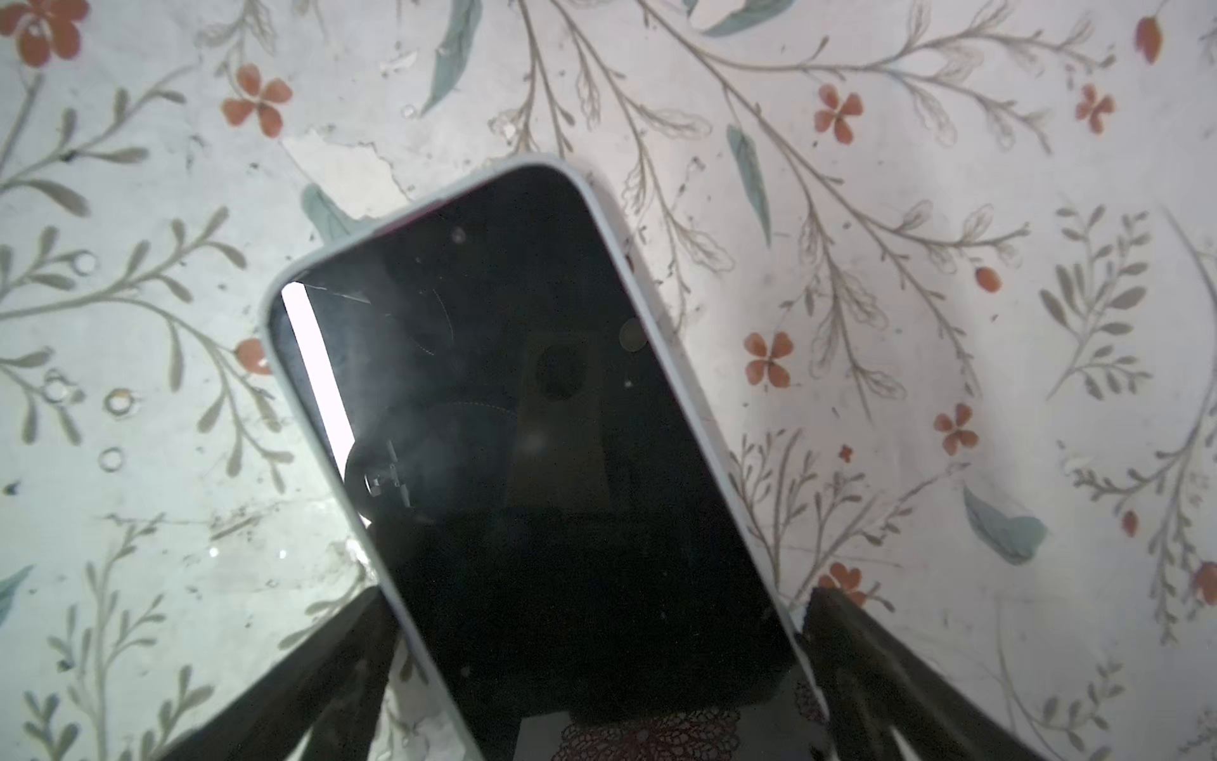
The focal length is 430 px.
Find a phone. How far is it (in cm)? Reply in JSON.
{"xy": [475, 366], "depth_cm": 9.4}
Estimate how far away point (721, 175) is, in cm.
10.8
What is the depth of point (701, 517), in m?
0.100
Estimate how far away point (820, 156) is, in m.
0.110
